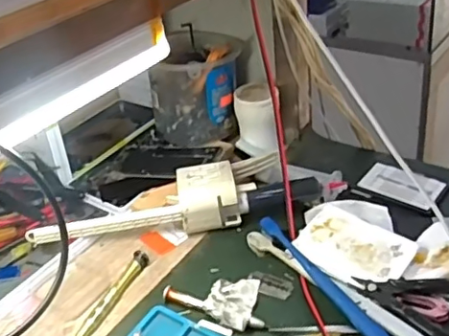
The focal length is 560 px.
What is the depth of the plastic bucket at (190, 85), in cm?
73.8
